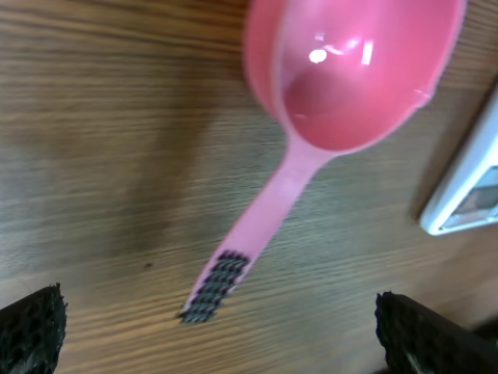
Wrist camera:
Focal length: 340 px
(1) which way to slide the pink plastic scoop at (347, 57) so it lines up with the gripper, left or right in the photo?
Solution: Left.
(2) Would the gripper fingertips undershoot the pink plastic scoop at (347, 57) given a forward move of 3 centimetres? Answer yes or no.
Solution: Yes.
